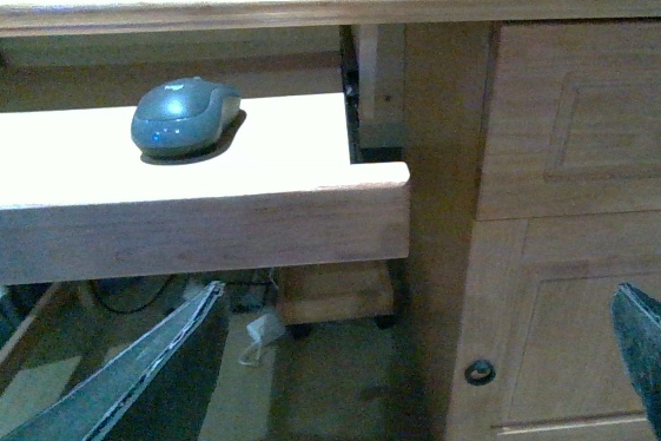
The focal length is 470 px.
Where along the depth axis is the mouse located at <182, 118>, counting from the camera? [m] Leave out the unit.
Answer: 0.270
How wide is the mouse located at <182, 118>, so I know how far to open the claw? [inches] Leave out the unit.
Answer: 2.5
